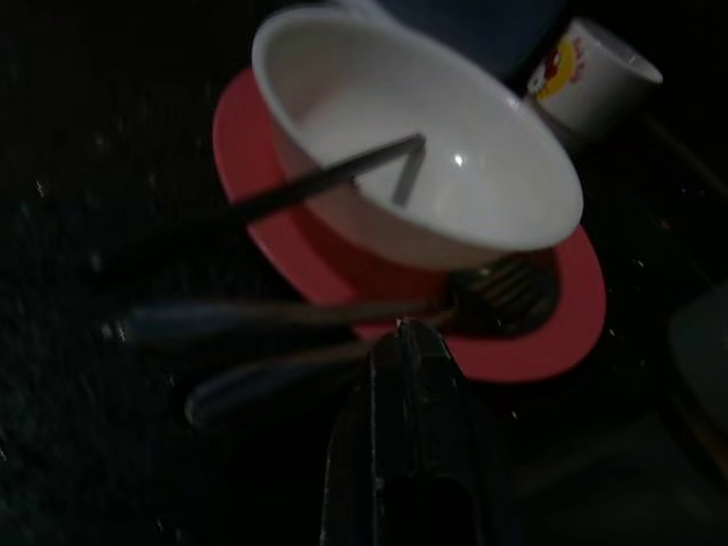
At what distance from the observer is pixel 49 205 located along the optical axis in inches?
5.91

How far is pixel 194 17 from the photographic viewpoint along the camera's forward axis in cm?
27.0

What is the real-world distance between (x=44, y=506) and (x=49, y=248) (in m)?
0.074

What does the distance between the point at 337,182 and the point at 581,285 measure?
0.148 meters

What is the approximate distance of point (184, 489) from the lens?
11.6cm

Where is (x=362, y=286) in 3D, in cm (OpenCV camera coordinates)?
(-0.1, 0.5, 17.4)

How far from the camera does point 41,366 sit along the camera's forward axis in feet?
0.391

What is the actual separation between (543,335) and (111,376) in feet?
0.528

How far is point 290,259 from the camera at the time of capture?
0.161m

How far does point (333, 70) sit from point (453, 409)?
19.7 cm

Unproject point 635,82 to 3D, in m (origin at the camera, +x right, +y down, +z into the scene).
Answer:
(0.200, -0.140, 0.340)

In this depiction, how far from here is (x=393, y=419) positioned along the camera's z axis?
2.80 inches

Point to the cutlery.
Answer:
(285,313)

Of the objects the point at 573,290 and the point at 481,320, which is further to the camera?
the point at 573,290

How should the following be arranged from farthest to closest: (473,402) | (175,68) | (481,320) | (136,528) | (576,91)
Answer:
(576,91), (175,68), (481,320), (136,528), (473,402)

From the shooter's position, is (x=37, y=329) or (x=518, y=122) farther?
(x=518, y=122)

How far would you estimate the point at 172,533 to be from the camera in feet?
0.357

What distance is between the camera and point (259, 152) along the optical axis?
0.191 m
